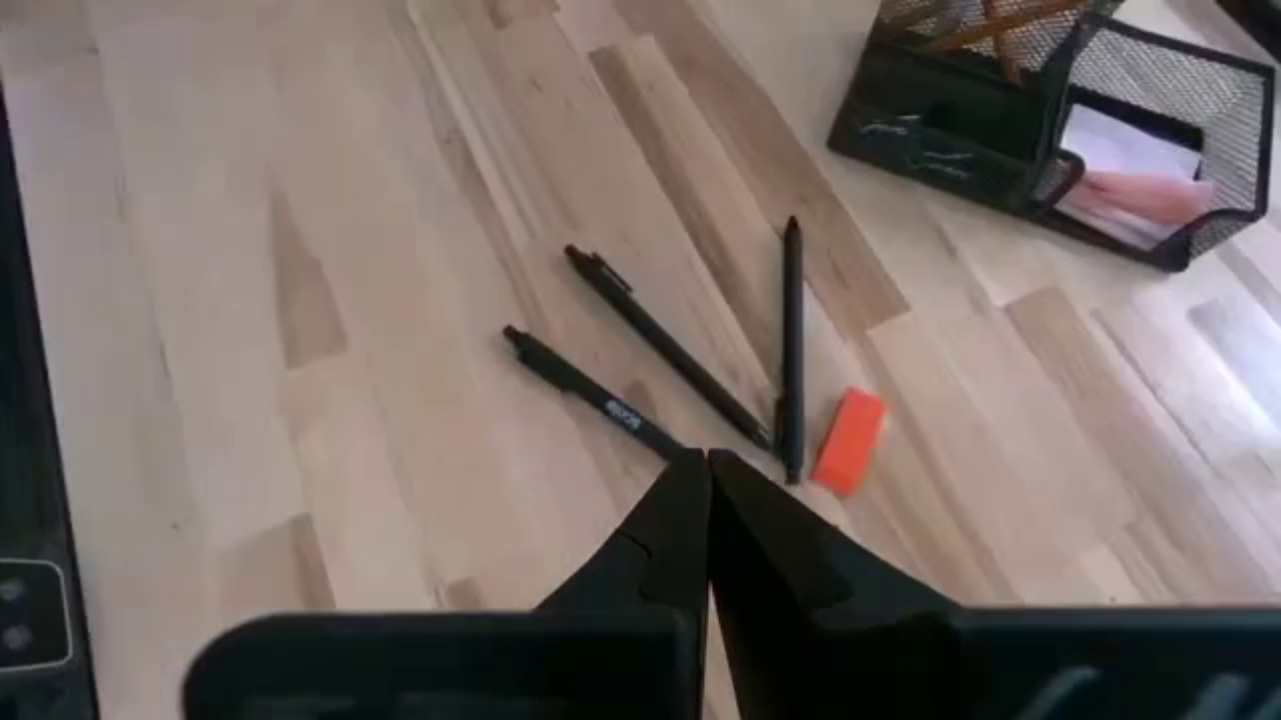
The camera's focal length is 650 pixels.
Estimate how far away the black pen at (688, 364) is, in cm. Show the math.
Physical size ≈ 14.0 cm
Opposite edges: (570, 246), (769, 446)
Size in the image = sqrt((769 - 570)^2 + (446 - 246)^2) = 282 px
Depth = focal length * physical size / size in the image = 650 * 14.0 / 282 = 32.3 cm
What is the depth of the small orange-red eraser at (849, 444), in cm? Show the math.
Physical size ≈ 5.0 cm
Opposite edges: (832, 489), (870, 394)
Size in the image = sqrt((870 - 832)^2 + (489 - 394)^2) = 102 px
Depth = focal length * physical size / size in the image = 650 * 5.0 / 102 = 31.9 cm
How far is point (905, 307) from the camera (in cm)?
33.6
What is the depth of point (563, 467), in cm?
29.7
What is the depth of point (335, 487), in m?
0.289
